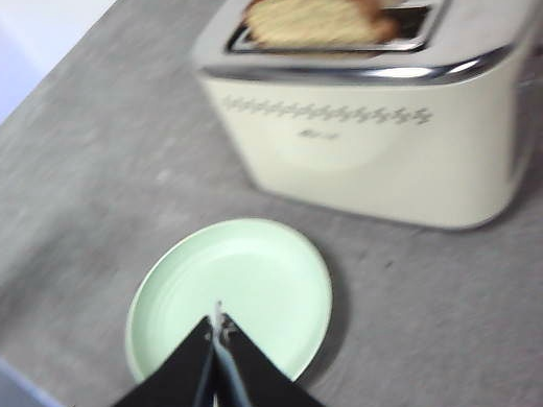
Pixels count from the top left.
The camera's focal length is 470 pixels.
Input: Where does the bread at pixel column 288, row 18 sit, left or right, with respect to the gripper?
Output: It's right for the bread at pixel column 288, row 18.
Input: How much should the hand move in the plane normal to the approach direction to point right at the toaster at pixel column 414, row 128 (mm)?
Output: Move the gripper 134 millimeters to the right and 25 millimeters up.
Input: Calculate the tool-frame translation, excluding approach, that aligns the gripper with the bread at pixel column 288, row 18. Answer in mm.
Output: To center the bread at pixel column 288, row 18 on the tool axis, the gripper moves 54 millimeters to the right and 97 millimeters up.
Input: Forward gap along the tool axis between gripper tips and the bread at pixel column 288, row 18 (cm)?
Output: Approximately 27.1 centimeters.
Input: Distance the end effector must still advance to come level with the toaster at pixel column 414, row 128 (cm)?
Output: 20.9 centimeters more.
